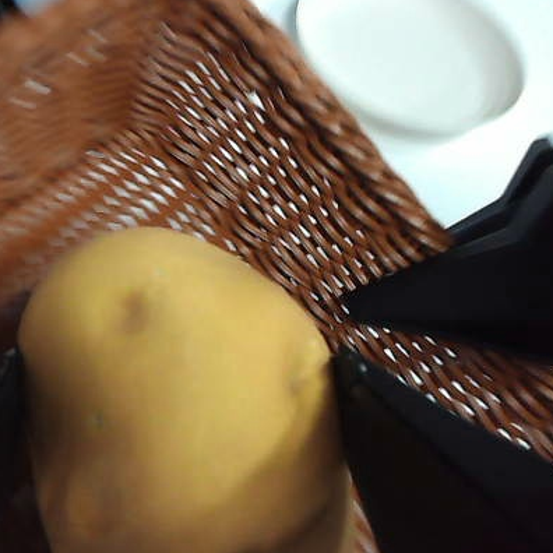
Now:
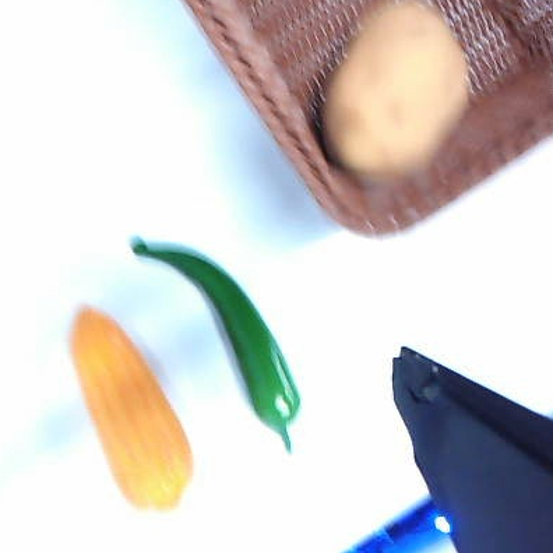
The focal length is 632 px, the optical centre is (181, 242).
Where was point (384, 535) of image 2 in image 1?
out of view
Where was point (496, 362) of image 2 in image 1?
out of view
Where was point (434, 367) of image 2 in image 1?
on the gripper
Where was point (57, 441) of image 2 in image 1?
out of view
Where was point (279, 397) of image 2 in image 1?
out of view
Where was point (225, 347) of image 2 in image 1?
out of view
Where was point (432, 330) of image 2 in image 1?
out of view
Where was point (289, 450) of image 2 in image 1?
out of view
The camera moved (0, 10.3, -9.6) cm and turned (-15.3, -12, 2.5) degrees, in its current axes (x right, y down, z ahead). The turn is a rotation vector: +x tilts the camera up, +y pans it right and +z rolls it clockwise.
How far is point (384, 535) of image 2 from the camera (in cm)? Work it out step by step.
Same point in image 1: out of view, so can't triangulate
Estimated depth ≈ 39.2 cm
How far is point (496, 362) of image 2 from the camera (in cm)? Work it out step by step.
Same point in image 1: out of view, so can't triangulate
Estimated depth ≈ 41.6 cm
